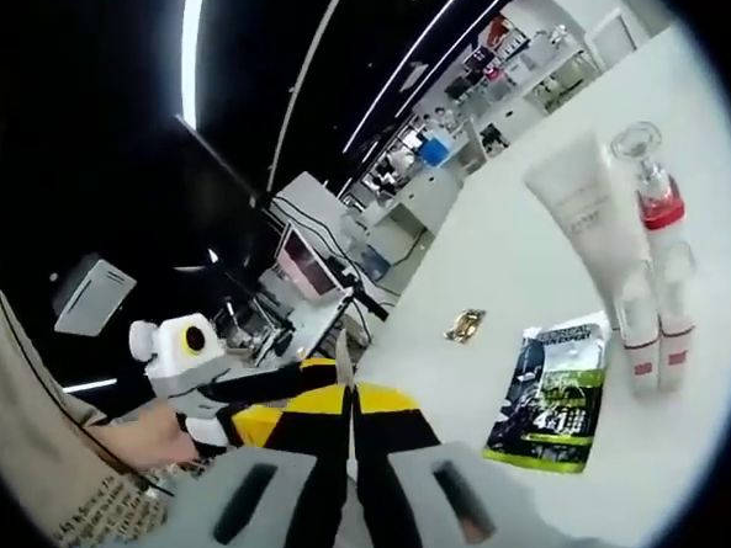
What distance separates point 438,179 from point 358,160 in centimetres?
327.1

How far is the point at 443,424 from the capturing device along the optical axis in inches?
11.01

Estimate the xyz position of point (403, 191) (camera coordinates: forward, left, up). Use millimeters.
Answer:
(3325, -518, 1100)

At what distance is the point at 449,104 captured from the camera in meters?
4.403

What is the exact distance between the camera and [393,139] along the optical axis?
17.128 feet

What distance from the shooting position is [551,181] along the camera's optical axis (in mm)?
117

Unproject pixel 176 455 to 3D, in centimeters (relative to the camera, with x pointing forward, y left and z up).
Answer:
(15.9, 18.6, -18.6)

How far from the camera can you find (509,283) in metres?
0.374

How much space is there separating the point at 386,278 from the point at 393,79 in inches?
156.68

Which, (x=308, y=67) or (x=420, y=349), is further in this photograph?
(x=308, y=67)

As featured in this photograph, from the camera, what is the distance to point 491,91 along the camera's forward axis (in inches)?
113.60

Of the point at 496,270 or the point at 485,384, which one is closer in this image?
the point at 485,384

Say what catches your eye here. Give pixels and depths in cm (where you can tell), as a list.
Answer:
- white tube (578,202)
- green-and-black sachet (554,394): 18.0 cm
- red band (658,207)

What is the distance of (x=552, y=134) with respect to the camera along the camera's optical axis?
22.22 inches

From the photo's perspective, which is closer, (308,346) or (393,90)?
(308,346)

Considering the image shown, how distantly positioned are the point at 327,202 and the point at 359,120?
197.3 centimetres

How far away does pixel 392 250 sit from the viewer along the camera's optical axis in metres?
4.026

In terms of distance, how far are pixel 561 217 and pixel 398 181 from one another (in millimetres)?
4823
